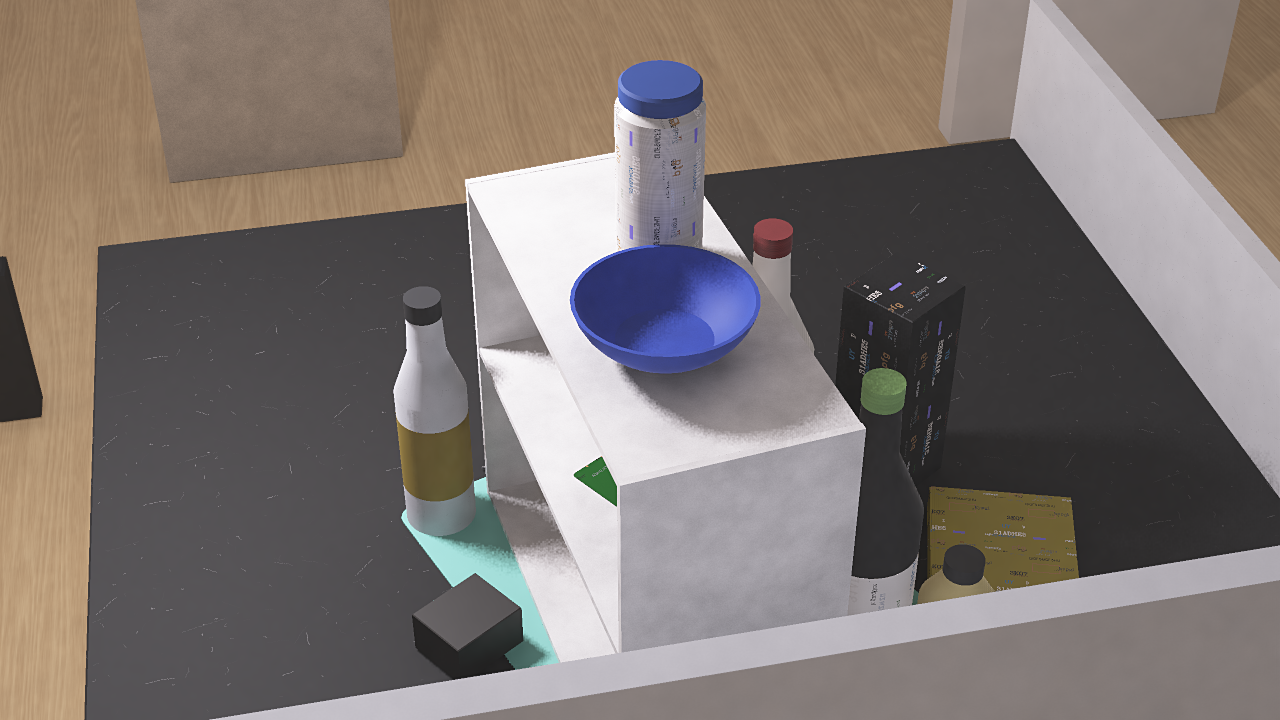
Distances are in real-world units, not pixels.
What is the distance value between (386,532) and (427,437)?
0.12 m

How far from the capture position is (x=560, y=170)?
1405 millimetres

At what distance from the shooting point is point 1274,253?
294.6cm

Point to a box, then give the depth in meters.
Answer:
(907, 340), 1.472 meters

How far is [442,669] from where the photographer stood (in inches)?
56.22

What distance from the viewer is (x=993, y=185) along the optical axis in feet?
6.54

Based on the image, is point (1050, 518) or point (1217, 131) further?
point (1217, 131)

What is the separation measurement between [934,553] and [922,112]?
1.92m

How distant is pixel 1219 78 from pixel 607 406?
2.39 m

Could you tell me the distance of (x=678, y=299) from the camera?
1.26m

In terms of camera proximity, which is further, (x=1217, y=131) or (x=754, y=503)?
(x=1217, y=131)

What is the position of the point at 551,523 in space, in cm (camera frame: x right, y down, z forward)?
(-7.6, 14.0, 155.3)

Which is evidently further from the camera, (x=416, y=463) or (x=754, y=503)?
(x=416, y=463)

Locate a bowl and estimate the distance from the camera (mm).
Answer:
[665,307], 1256 mm

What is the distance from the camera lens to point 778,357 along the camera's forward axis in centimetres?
121.9

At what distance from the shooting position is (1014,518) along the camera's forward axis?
153.2 cm

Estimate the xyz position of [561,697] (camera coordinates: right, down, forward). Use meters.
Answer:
(-0.032, 0.138, 0.738)

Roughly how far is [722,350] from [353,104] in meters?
2.04

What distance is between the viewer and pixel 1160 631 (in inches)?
31.31
